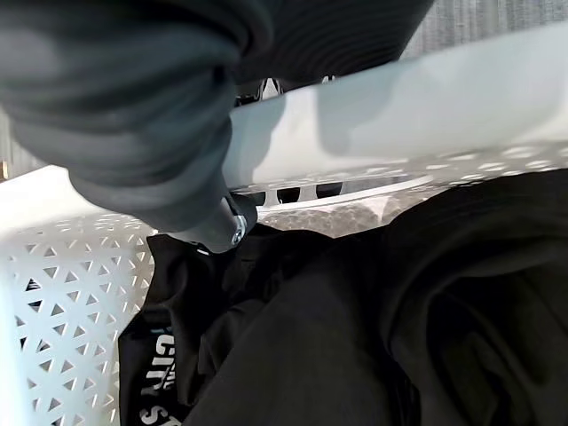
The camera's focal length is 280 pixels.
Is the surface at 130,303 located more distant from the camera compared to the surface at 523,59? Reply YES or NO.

YES.

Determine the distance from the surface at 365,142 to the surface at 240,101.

3.4 centimeters.

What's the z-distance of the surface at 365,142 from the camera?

7.3 centimeters.

